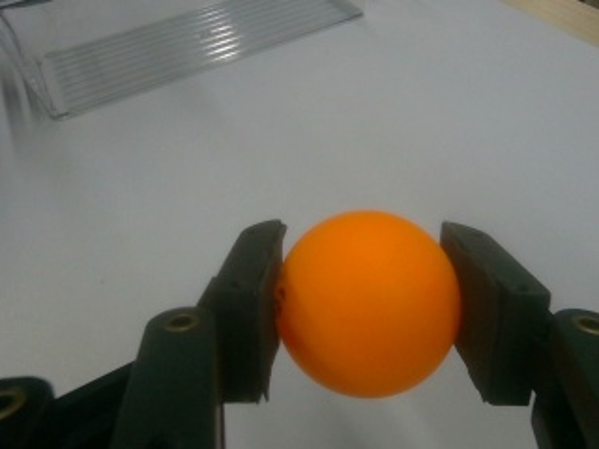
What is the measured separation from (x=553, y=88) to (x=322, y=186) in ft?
0.575

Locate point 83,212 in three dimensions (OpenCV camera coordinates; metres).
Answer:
(-0.118, -0.007, 0.229)

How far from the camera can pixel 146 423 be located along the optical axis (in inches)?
1.90

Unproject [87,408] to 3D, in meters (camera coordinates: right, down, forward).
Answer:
(-0.032, 0.028, 0.063)

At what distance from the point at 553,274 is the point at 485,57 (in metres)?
0.183

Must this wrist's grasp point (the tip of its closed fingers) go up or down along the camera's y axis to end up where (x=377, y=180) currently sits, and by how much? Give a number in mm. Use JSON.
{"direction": "up", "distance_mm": 31}

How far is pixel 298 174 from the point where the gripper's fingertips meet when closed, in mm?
127

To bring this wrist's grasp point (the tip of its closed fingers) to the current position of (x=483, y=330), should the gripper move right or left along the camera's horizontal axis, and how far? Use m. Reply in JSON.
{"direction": "right", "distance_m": 0.018}

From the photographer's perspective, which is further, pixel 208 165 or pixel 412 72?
pixel 412 72

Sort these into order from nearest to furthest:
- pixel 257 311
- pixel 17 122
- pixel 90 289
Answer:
pixel 257 311 < pixel 90 289 < pixel 17 122

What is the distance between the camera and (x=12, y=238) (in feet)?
0.727

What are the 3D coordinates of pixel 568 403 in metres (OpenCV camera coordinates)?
(0.041, 0.028, 0.060)

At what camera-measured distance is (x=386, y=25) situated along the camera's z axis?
326mm

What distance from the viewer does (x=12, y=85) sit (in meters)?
0.312

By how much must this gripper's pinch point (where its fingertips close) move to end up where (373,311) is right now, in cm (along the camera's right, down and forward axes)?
(-0.2, 0.9, -3.8)

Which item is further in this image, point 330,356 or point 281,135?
point 281,135

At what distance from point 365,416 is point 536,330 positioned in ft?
0.339

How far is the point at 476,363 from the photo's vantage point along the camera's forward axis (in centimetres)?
7.5

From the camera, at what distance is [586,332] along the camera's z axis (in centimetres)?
6.1

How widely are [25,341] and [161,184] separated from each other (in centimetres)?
10.0

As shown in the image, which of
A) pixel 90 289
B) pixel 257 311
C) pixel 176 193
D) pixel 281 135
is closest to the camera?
pixel 257 311

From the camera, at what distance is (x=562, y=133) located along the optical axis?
235mm

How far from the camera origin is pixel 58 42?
33.1 cm

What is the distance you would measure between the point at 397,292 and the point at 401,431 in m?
0.101

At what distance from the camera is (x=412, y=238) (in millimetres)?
80

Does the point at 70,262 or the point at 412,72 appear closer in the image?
the point at 70,262

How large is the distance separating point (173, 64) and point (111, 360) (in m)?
0.223
